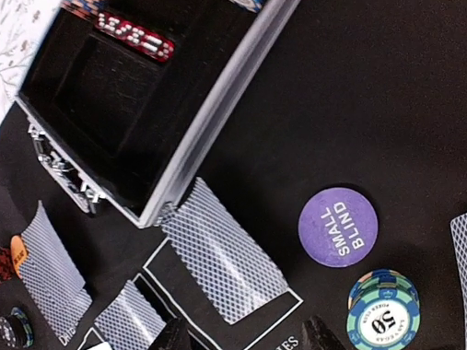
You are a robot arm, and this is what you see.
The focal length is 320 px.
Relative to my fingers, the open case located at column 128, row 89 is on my left.
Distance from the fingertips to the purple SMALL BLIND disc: 3.9 inches.
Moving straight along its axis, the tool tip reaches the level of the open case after 6.7 inches.
